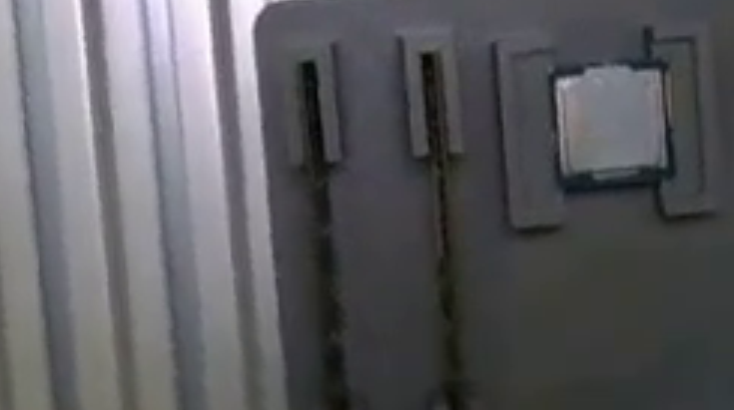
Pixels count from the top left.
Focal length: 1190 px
In the actual world, the grey holder plate seen at (600, 348) is how far from the ram seen at (444, 270)? (Unit: centimetres)
Answer: 5.6 centimeters.
Is the breadth of the small square processor chip seen at (615, 124) smaller than 2 centimeters?
Answer: No.
